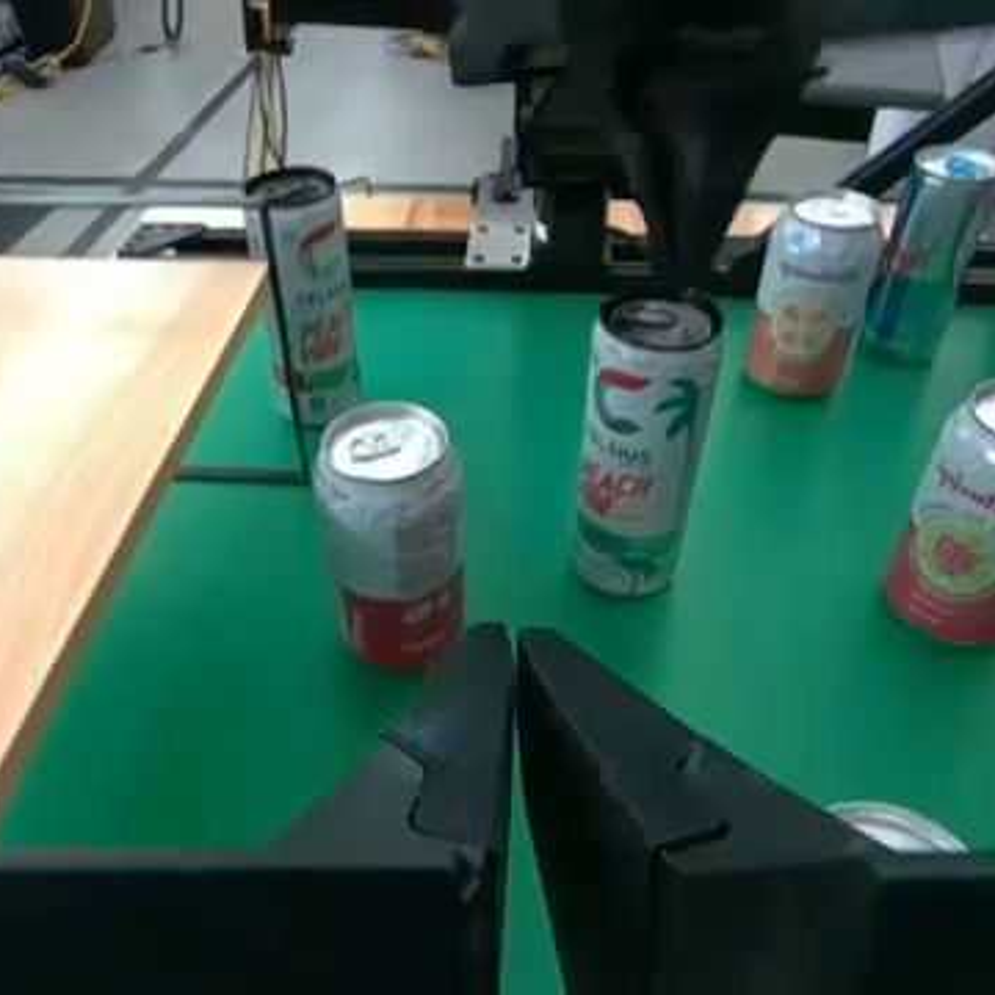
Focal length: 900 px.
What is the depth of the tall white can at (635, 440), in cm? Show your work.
True size: about 5.5 cm
Opposite edges: (581, 433), (702, 450)
Size in the image = sqrt((702 - 581)^2 + (450 - 433)^2) = 122 px
Depth = focal length * true size / size in the image = 900 * 5.5 / 122 = 40.6 cm
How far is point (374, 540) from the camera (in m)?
0.380
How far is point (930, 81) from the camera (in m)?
0.883
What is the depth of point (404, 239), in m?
0.758
